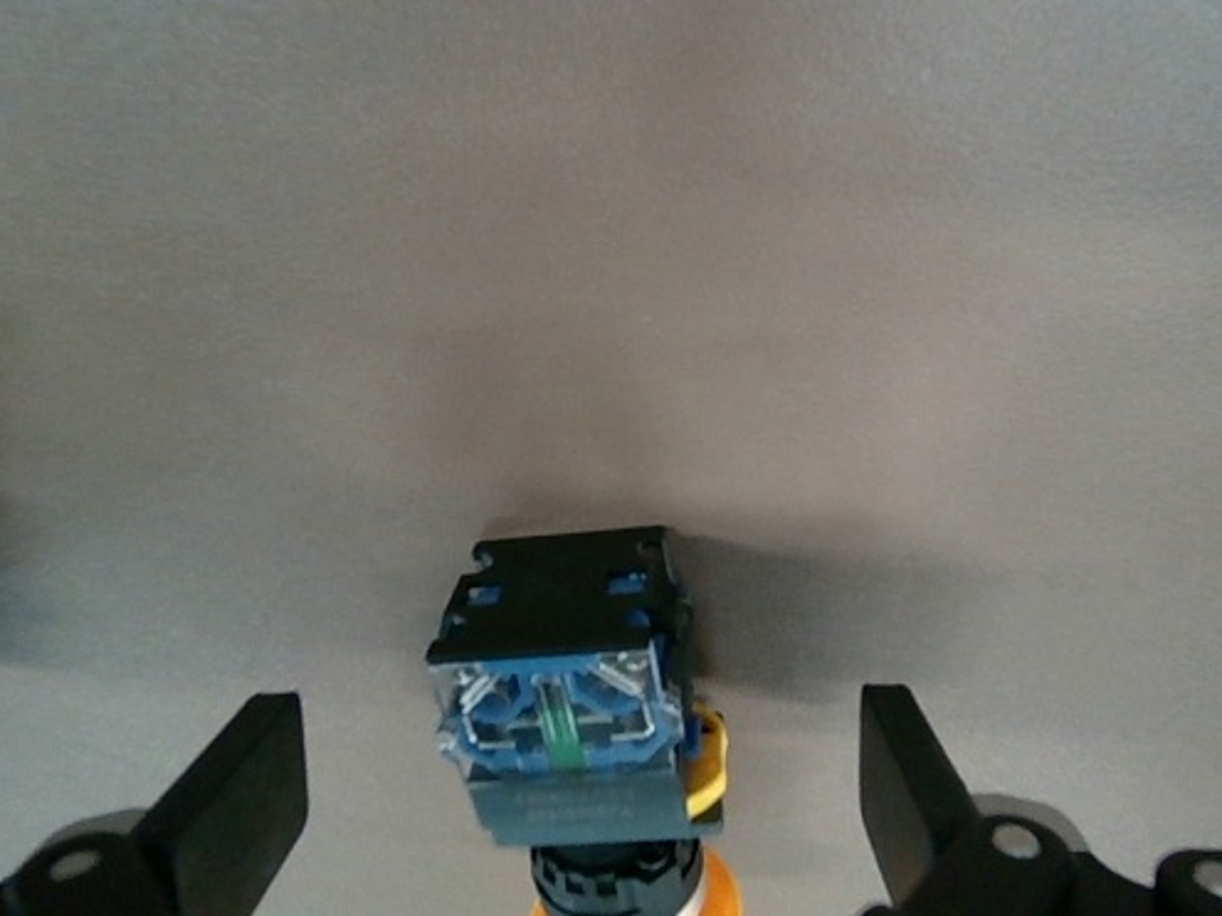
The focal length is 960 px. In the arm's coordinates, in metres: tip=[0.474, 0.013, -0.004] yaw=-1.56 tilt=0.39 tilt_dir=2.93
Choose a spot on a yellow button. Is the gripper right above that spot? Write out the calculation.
Yellow button: at (566, 697)
Going straight down, the gripper lands at: (587, 710)
Error right in the image: about 0.000 m
Error up in the image: about 0.023 m
Image right, in the arm's axes = (cos(yaw), sin(yaw)) = (cos(-1.56), sin(-1.56)) = (0.011, -1.000)
Image up, in the arm's axes = (-sin(yaw), cos(yaw)) = (1.000, 0.011)
Move = error right * image right + error up * image up = 0.000 * (0.011, -1.000) + 0.023 * (1.000, 0.011) = (0.023, 0.000) m
Target = tip + move = (0.474, 0.013) + (0.023, 0.000) = (0.497, 0.013) m
Distance to move = sqrt(0.023^2 + 0.000^2) = 0.023 m
Lined up (within 0.02 m)? 0.023 >= 0.02, so no
